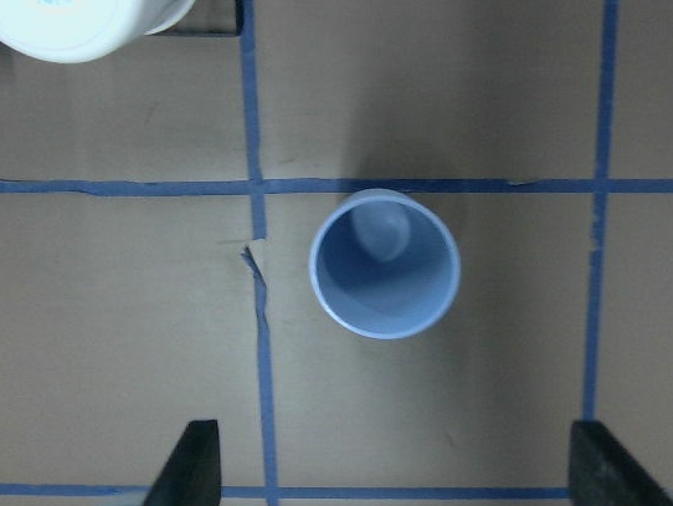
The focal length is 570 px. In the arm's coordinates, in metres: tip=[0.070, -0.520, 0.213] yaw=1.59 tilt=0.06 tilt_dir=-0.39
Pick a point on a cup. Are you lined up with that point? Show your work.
Cup: at (385, 264)
Where the gripper would land: (372, 257)
Offset right in the image ≈ 0.009 m
Offset up in the image ≈ -0.005 m
Image right, in the arm's axes = (cos(yaw), sin(yaw)) = (cos(1.59), sin(1.59)) = (-0.019, 1.000)
Image up, in the arm's axes = (-sin(yaw), cos(yaw)) = (-1.000, -0.019)
Move = offset right * image right + offset up * image up = 0.009 * (-0.019, 1.000) + (-0.005) * (-1.000, -0.019) = (0.005, 0.009) m
Target = tip + move = (0.070, -0.520) + (0.005, 0.009) = (0.075, -0.511) m
Distance to move = sqrt(0.005^2 + 0.009^2) = 0.010 m
Lined up (within 0.02 m)? 0.010 < 0.02, so yes
